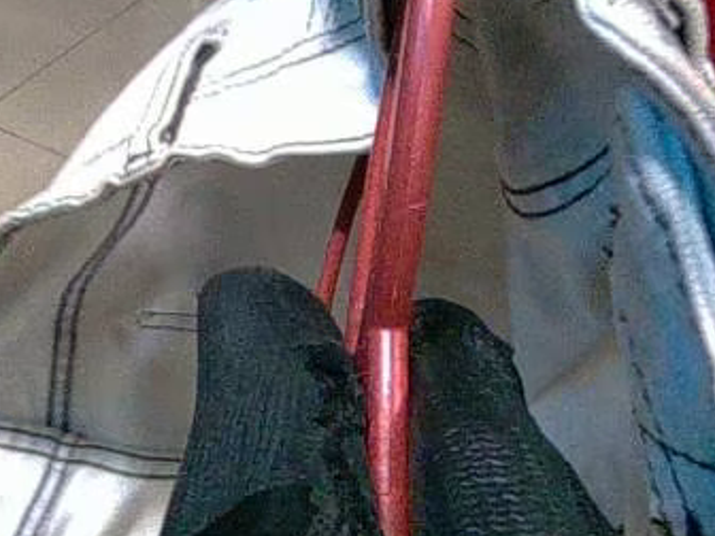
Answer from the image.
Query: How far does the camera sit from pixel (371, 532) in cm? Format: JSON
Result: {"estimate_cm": 6.2}
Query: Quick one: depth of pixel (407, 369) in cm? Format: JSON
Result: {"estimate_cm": 7.8}
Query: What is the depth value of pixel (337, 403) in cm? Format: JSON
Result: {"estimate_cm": 6.8}
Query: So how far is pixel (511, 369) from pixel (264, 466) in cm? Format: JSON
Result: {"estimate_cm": 2.5}
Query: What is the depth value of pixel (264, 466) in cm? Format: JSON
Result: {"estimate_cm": 6.3}
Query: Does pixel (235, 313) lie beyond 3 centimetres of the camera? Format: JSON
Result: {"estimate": true}
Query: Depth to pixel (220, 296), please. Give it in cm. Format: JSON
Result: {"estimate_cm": 8.5}
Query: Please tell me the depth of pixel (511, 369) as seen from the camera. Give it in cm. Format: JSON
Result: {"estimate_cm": 7.7}
